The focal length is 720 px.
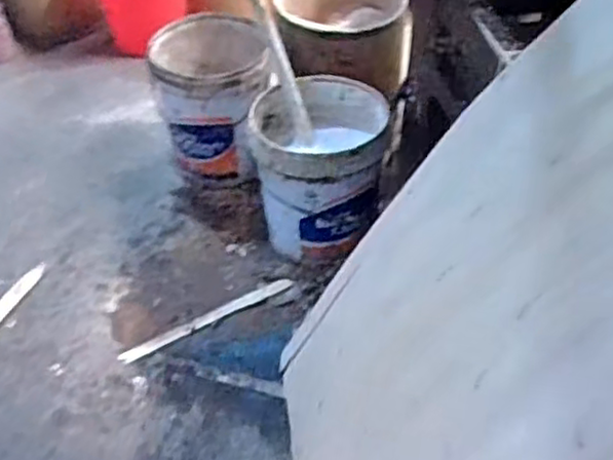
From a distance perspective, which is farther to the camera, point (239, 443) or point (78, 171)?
point (78, 171)

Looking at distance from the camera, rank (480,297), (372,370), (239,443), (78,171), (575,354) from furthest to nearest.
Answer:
(78,171) > (239,443) > (372,370) > (480,297) > (575,354)

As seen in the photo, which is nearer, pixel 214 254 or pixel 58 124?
pixel 214 254

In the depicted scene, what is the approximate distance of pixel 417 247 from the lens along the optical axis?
3.676 feet

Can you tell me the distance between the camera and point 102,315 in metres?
1.546

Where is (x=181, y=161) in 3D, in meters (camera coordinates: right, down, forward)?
(-0.313, -0.171, 1.815)

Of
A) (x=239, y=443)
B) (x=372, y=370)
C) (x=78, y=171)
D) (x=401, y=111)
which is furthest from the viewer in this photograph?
(x=78, y=171)

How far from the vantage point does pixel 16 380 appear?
4.712ft

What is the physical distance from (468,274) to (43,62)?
5.304 ft

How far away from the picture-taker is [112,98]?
2.048 m

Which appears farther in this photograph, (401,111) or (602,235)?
(401,111)

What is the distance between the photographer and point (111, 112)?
201.6 cm

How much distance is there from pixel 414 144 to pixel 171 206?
0.643m

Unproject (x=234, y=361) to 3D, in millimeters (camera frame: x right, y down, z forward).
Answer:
(-147, 271, 1491)

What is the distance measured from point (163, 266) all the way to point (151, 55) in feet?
1.605

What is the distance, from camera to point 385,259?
1200 mm

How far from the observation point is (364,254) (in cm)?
127.1

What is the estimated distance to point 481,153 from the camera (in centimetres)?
105.3

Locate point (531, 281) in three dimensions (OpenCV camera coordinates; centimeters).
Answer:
(28.6, 6.6, 91.7)

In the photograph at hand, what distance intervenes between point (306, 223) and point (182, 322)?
34.5cm

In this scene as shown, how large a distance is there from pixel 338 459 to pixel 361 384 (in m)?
0.133

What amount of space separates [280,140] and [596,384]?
0.938 meters

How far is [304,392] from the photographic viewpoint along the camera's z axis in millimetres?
1350
